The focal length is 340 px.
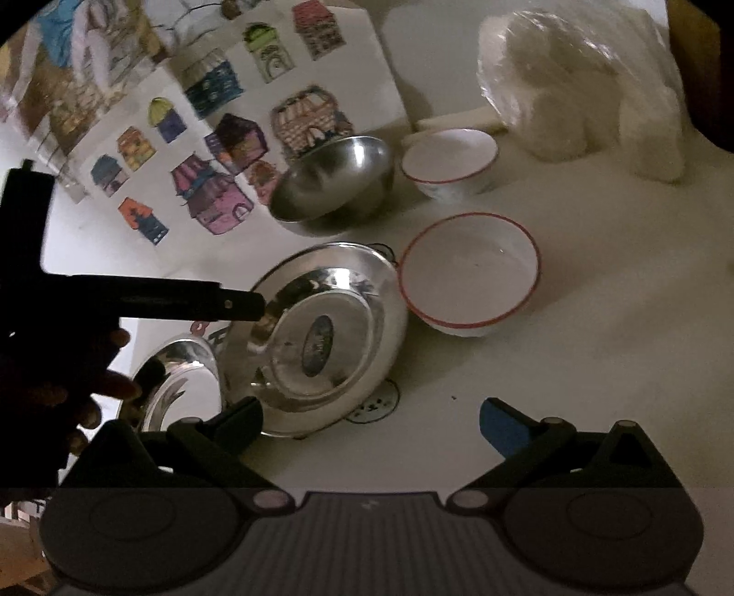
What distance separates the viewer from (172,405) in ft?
0.926

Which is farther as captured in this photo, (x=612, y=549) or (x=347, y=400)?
(x=347, y=400)

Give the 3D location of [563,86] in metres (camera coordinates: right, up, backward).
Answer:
(0.165, 0.199, -0.208)

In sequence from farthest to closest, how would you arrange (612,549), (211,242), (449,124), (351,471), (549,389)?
(211,242), (449,124), (351,471), (549,389), (612,549)

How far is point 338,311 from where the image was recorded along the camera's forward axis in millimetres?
275

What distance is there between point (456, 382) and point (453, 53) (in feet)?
1.066

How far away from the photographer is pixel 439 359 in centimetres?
21.9

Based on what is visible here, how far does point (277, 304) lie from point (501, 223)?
0.641ft

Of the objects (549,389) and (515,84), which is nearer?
(549,389)

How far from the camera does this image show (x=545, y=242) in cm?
23.1

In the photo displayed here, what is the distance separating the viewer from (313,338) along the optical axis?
0.886 feet

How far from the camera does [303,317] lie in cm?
28.6

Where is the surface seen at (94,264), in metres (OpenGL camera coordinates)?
(-0.427, 0.081, -0.387)

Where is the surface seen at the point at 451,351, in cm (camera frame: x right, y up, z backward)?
(5.2, -2.3, -21.9)

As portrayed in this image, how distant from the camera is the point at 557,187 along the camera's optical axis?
0.251 meters

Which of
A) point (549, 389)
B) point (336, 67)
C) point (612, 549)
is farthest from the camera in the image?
point (336, 67)

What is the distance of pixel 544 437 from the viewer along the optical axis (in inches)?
2.99

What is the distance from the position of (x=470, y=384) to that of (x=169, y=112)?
384 mm

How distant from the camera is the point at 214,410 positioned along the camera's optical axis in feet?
0.837

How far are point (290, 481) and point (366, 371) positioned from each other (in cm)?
9.6

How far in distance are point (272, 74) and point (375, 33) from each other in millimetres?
111

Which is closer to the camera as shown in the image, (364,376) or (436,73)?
(364,376)

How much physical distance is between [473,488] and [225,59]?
376mm
